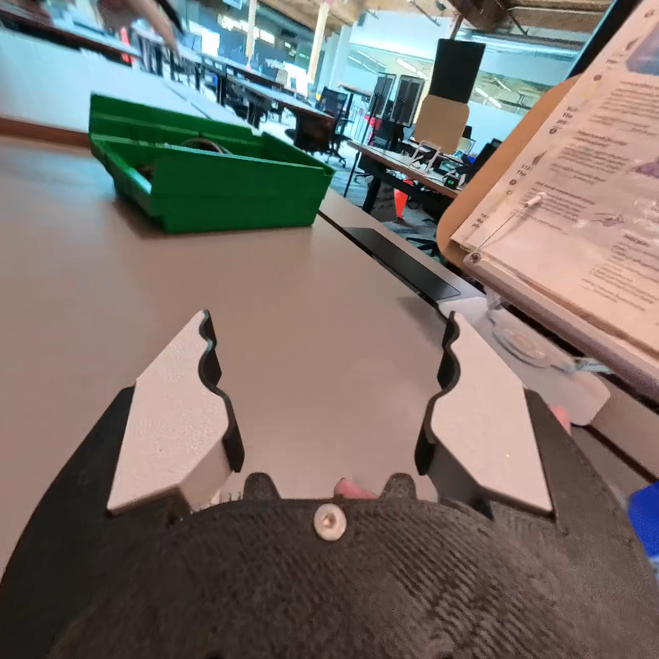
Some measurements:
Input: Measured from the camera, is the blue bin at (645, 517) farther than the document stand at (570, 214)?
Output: No.
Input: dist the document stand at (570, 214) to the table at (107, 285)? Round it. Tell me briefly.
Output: They're about 46 cm apart.
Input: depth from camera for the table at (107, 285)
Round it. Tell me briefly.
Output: 26 cm, roughly.
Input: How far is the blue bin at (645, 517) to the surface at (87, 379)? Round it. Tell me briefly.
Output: That's roughly 43 cm.
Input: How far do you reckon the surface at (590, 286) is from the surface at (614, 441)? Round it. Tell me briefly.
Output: About 19 cm.
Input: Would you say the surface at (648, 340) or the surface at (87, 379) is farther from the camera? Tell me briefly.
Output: I'd go with the surface at (648, 340).
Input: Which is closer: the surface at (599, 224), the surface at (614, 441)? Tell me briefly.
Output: The surface at (599, 224), it seems.
